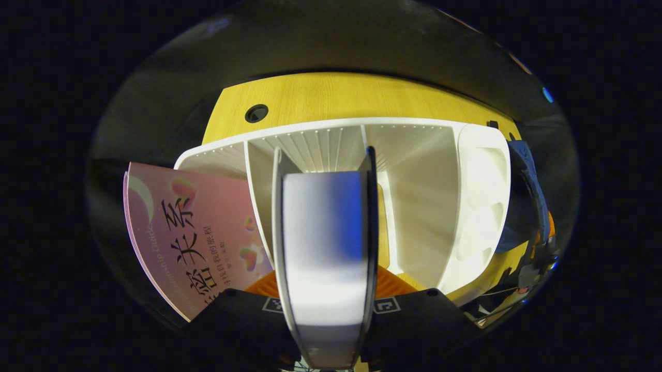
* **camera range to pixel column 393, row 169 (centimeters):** 26.0
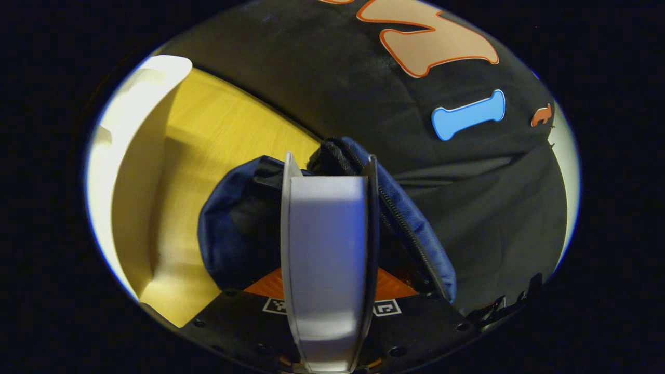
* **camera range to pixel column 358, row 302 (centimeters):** 6.8
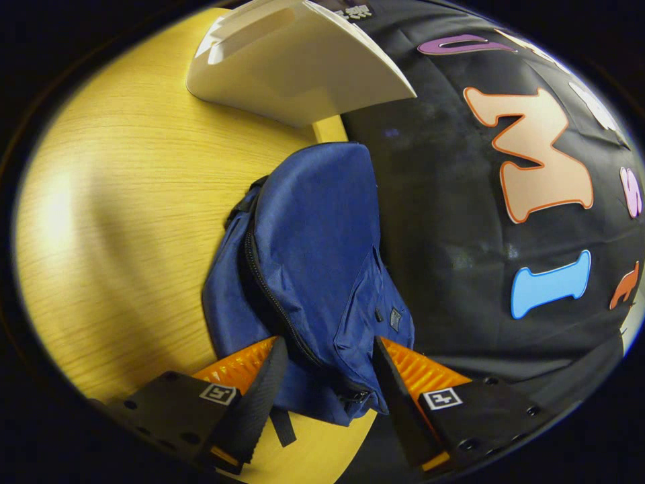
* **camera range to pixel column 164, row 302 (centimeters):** 8.9
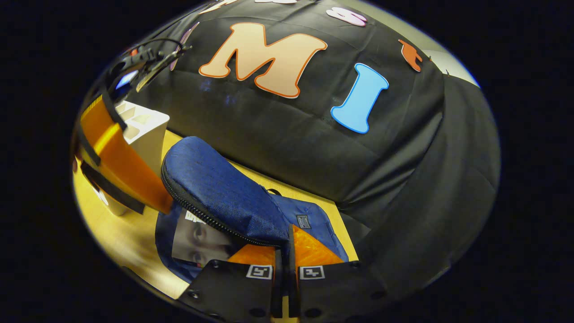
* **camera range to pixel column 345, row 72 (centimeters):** 36.1
